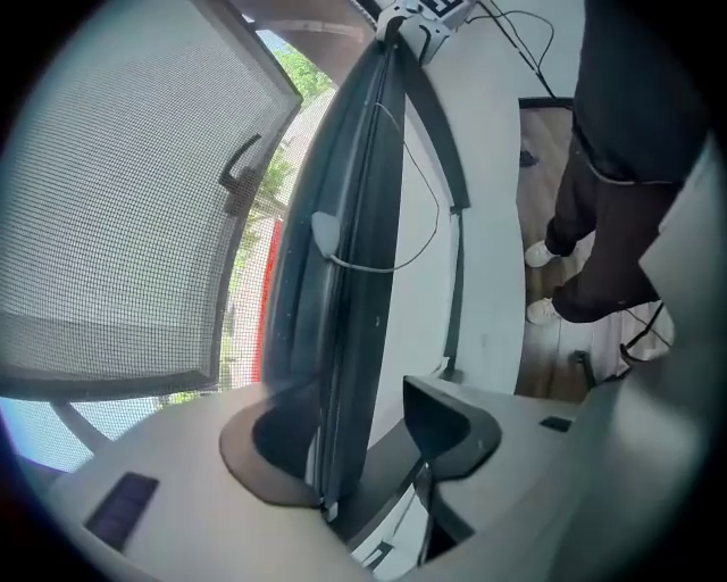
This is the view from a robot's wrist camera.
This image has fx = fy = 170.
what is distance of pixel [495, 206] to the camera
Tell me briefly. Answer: 0.71 m.
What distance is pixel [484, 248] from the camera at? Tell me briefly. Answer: 0.72 m, roughly.
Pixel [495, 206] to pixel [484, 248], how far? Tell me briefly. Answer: ~0.25 m
